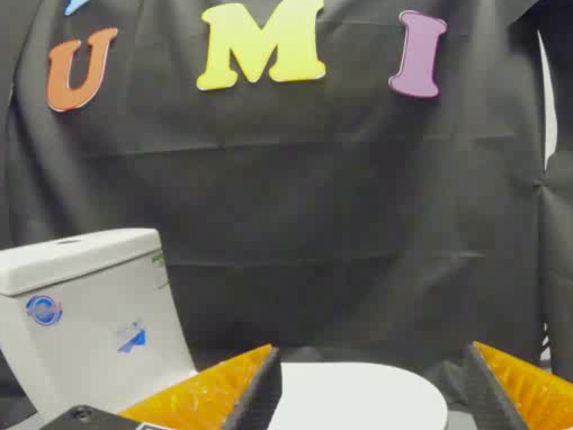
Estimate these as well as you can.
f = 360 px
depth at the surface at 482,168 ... 987 mm
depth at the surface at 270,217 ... 1133 mm
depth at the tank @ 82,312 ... 436 mm
